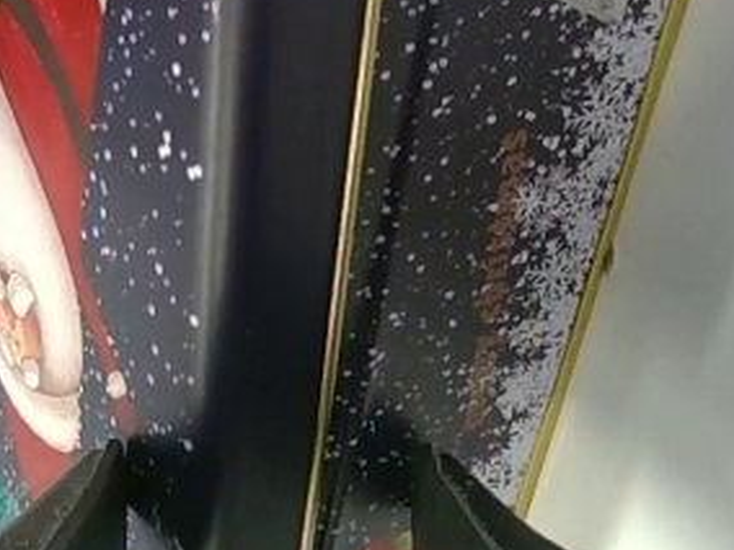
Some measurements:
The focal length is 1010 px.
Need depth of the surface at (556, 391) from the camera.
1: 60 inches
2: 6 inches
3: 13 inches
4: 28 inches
2: 6 inches

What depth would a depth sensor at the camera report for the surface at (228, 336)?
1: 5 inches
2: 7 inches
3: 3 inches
1: 5 inches

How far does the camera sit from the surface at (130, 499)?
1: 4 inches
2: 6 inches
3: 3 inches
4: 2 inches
2: 6 inches

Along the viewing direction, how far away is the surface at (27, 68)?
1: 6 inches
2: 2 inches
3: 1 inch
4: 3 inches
1: 6 inches

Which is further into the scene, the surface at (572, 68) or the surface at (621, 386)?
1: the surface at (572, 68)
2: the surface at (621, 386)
2: the surface at (621, 386)

